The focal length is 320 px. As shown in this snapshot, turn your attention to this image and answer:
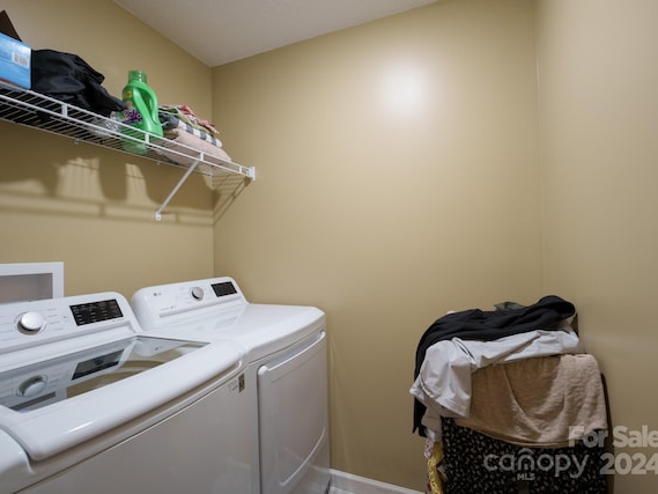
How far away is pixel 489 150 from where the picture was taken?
1.56m

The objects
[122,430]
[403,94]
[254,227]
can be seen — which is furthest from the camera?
[254,227]

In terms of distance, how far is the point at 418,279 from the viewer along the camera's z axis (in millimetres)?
1674

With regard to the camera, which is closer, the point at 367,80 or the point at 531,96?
the point at 531,96

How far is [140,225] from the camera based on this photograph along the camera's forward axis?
166 centimetres

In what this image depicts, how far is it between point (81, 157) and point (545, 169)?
2.05m

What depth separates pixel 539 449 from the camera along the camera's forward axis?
0.93m

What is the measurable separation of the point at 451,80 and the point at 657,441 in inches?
61.0

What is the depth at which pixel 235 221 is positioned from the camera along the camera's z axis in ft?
6.90

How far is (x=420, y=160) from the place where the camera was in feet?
5.47

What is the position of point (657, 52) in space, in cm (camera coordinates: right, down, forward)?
(62, -37, 63)

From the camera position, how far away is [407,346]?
168 centimetres

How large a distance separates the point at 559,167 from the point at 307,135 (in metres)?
1.25

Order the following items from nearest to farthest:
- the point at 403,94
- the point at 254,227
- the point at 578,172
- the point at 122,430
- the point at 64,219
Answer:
the point at 122,430, the point at 578,172, the point at 64,219, the point at 403,94, the point at 254,227

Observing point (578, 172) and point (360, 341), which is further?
point (360, 341)

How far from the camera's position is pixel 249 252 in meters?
2.05

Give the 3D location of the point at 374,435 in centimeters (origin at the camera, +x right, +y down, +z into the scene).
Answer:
(24, 102, 174)

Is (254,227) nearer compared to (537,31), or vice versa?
(537,31)

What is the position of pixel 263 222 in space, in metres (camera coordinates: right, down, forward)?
(-0.42, -0.15, 2.02)

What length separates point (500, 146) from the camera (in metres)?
1.54

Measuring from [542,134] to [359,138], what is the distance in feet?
2.80

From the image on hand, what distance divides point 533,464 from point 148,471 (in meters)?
1.02

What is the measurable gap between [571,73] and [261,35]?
1.56m
